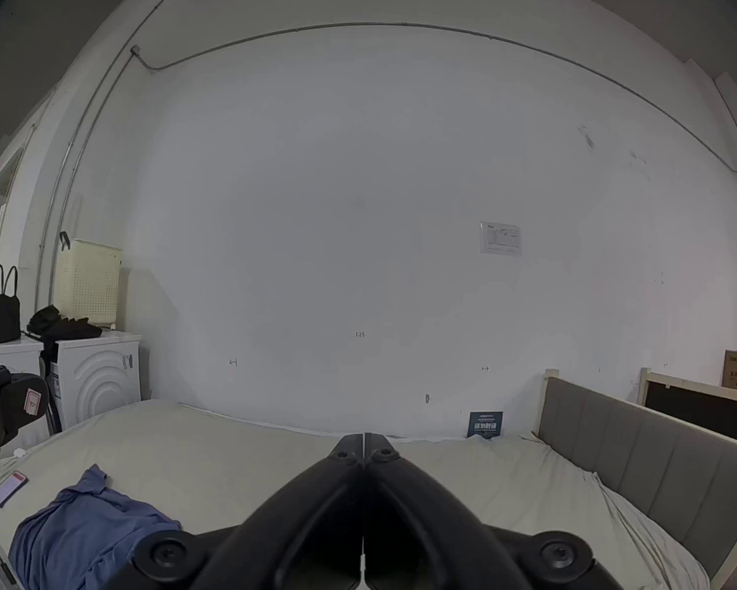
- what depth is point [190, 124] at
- Around 1.51 meters.
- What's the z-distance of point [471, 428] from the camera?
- Around 1.25 meters.
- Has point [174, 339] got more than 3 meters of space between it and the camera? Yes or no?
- No.
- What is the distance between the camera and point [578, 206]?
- Around 1.33 meters.
